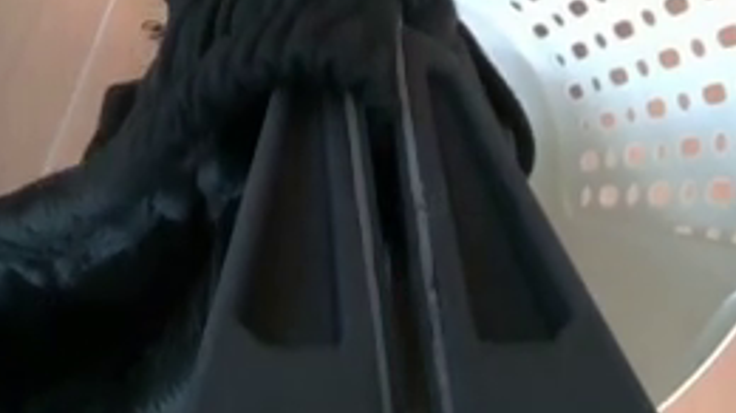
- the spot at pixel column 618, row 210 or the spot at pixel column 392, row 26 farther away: The spot at pixel column 618, row 210.
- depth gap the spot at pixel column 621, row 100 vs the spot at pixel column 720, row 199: 4.0 inches.
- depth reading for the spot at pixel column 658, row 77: 28.2 inches.
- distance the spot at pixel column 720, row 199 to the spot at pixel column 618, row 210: 4.6 inches.
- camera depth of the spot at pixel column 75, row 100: 31.1 inches.
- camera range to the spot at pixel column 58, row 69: 31.0 inches.
